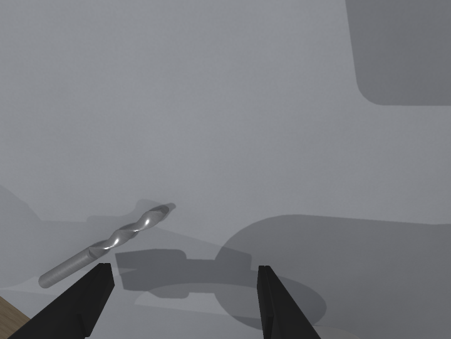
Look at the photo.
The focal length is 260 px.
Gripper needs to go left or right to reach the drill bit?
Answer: left
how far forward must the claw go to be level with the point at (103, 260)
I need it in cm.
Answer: roughly 0.6 cm
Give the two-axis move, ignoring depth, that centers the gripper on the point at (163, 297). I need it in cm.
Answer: left 1.2 cm, down 2.0 cm
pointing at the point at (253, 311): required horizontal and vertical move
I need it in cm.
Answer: right 3.0 cm, down 2.8 cm
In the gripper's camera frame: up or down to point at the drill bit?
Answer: up
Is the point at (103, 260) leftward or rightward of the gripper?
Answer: left
